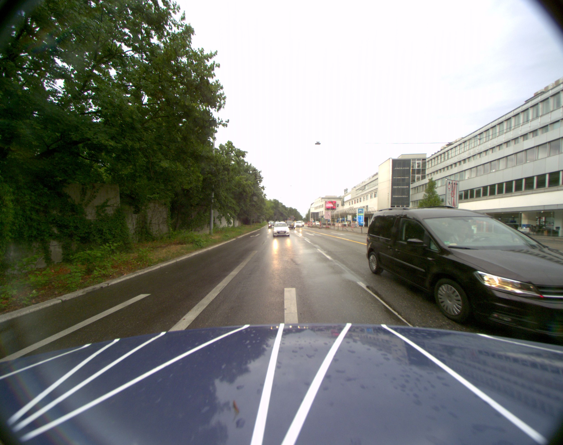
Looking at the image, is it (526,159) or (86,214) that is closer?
(86,214)

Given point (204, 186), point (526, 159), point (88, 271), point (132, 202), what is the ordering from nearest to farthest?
point (88, 271)
point (132, 202)
point (204, 186)
point (526, 159)

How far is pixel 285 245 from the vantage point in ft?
43.2

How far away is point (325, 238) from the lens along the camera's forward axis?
18.2m

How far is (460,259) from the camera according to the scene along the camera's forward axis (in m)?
3.10

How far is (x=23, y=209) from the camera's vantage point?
20.2ft

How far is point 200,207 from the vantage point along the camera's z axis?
18808 millimetres

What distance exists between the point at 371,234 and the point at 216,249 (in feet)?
32.6

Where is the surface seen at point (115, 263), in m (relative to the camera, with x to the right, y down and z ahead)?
(-6.21, 1.46, 7.36)

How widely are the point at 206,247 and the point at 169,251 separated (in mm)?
2336

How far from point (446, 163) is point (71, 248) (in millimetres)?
60803

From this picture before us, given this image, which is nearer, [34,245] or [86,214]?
[34,245]

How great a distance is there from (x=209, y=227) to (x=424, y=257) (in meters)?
19.5

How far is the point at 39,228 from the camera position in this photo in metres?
6.71

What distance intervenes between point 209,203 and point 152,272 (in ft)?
37.1

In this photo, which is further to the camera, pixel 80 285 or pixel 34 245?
pixel 34 245

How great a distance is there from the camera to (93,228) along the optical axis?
26.2 ft

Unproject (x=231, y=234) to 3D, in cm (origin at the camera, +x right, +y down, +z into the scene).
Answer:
(-562, 107, 2189)

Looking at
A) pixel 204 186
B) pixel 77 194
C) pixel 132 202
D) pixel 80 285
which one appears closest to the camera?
pixel 80 285

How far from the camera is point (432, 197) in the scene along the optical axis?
38202 millimetres

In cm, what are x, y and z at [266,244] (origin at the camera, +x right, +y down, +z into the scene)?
(-116, 145, 1418)

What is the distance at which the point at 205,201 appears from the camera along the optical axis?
56.1 feet

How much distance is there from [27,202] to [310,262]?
31.7ft
